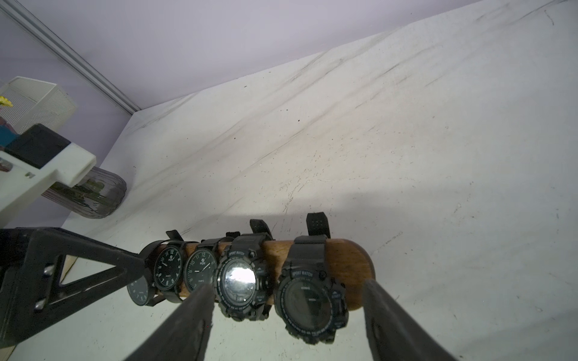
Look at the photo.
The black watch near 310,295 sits 14.1 cm from the camera.
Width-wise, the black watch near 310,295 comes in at 5.0 cm.
